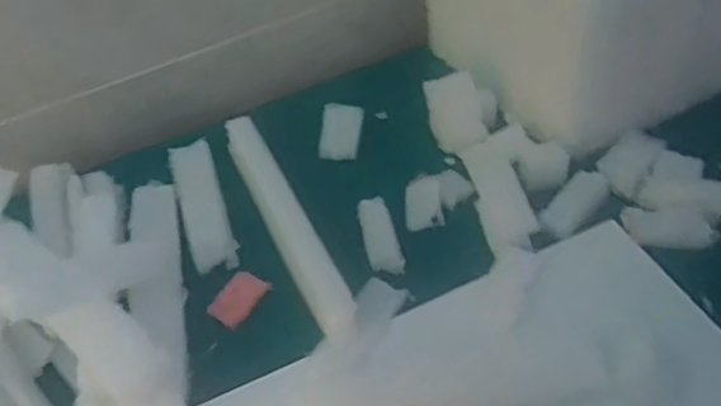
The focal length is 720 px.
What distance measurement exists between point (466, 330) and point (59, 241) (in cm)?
30.5

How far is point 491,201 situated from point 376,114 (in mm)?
156

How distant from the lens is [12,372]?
0.464m

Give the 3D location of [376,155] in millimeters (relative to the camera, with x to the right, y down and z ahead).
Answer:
(14, -41, 612)

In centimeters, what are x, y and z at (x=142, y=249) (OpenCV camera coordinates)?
(-16.4, 3.5, 53.9)

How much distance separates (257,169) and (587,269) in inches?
10.45

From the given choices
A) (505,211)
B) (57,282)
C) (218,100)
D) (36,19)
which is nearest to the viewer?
(57,282)

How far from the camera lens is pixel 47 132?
64.1 centimetres

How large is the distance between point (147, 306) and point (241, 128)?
7.08 inches

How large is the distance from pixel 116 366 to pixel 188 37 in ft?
1.139

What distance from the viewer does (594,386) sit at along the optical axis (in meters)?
0.420

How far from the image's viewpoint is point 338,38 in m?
0.705

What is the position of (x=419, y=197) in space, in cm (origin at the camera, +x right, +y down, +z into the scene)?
(4.7, -0.5, 56.6)

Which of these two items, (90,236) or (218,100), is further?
(218,100)

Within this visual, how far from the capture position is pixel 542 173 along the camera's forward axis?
560 mm

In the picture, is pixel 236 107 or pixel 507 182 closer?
pixel 507 182

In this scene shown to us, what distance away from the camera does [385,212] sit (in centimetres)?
54.4

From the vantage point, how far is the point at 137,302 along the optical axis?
1.676 ft

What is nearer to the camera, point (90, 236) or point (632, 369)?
point (632, 369)

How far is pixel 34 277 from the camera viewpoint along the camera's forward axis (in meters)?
0.474

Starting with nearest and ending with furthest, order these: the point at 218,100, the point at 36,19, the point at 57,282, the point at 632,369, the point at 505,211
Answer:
the point at 632,369 < the point at 57,282 < the point at 505,211 < the point at 36,19 < the point at 218,100

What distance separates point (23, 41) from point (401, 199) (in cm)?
34.6

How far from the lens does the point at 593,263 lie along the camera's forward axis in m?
0.498
